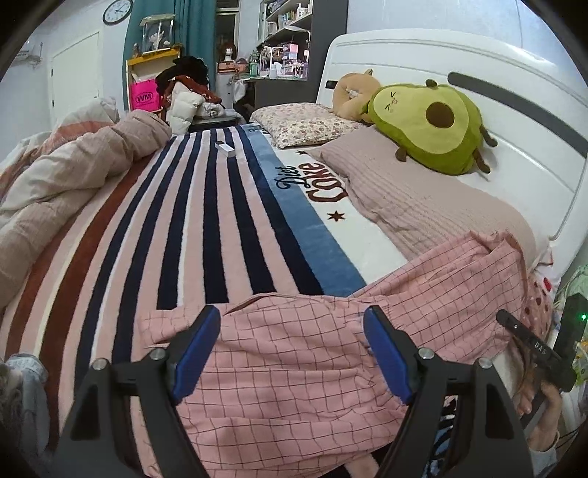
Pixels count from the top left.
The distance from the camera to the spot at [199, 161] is 676 millimetres.
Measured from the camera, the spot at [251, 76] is 1209 millimetres away.
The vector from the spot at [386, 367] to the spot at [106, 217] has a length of 618 millimetres.
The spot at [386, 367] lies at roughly 79 millimetres from the camera.
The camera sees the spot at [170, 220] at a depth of 425 millimetres.
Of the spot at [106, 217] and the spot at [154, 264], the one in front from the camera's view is the spot at [154, 264].
